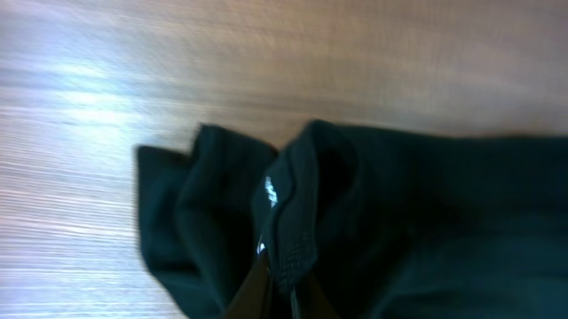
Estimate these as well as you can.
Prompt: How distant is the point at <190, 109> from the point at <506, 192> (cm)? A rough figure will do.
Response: 33cm

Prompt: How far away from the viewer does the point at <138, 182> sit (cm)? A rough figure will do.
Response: 25cm

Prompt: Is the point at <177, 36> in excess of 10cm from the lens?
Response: yes

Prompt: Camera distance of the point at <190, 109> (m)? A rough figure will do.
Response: 0.26m

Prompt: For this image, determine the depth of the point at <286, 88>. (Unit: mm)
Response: 273mm

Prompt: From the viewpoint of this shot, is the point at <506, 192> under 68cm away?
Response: yes

